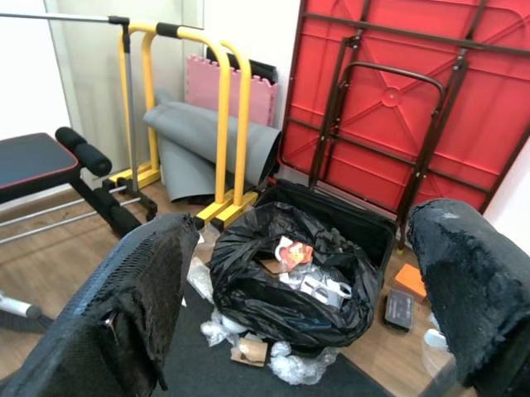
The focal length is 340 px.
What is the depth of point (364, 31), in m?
1.189
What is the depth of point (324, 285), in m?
1.082
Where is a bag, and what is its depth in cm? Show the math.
Location: (249, 295)
Edges: (220, 238), (378, 296)
Size in the image = sqrt((378 - 220)^2 + (296 - 238)^2) = 168 px
Physical size: about 50.4 cm
Depth = focal length * physical size / size in the image = 340 * 50.4 / 168 = 102.0 cm
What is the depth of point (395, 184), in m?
1.321
